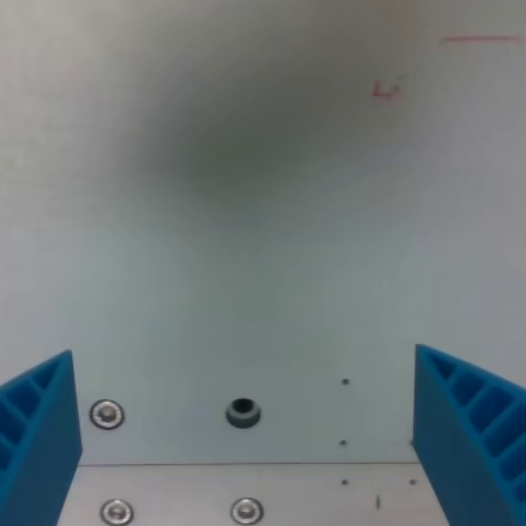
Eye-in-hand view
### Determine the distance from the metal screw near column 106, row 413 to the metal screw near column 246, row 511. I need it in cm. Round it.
About 9 cm

